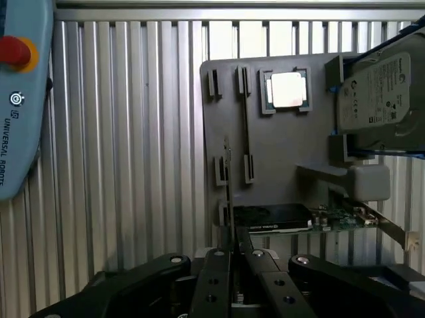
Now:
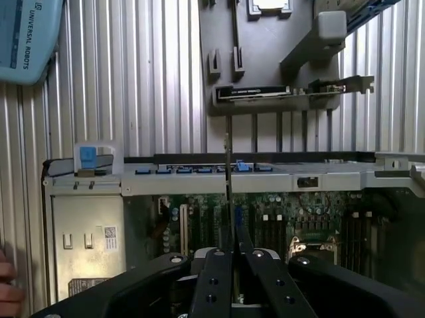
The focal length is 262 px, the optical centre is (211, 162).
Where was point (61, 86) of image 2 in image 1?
[44, 191]
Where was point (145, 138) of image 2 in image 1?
[141, 249]
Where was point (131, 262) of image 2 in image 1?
out of view
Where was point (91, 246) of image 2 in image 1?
out of view
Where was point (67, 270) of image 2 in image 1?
out of view
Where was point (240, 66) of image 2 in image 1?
[251, 177]
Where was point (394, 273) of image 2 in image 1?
out of view
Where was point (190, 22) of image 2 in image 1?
[192, 118]
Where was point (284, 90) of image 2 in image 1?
[306, 225]
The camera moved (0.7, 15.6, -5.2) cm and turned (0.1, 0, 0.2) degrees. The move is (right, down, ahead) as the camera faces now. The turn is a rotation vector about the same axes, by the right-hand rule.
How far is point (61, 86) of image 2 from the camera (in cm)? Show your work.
Same point in image 1: (44, 191)
Lens distortion: small
Without the rotation = (44, 191) rotated by (-0.1, 0, -0.2) degrees = (44, 192)
Disparity in y = 192 - 86 = 106 px
Pixels from centre = 192 - 162 = 30 px
Depth = (focal length * move down - pixels from centre * move ahead) / disparity = (262 * 15.6 - 30 * (-5.2)) / 106 = (4087.2 - (-156)) / 106 = 4243.2 / 106 = 40.0 cm
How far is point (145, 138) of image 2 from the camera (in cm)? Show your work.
Same point in image 1: (141, 249)
Lens distortion: small
Without the rotation = (141, 249) rotated by (-0.1, 0, -0.2) degrees = (141, 250)
Disparity in y = 250 - 138 = 112 px
Pixels from centre = 250 - 162 = 88 px
Depth = (focal length * move down - pixels from centre * move ahead) / disparity = (262 * 15.6 - 88 * (-5.2)) / 112 = (4087.2 - (-457.6)) / 112 = 4544.8 / 112 = 40.6 cm
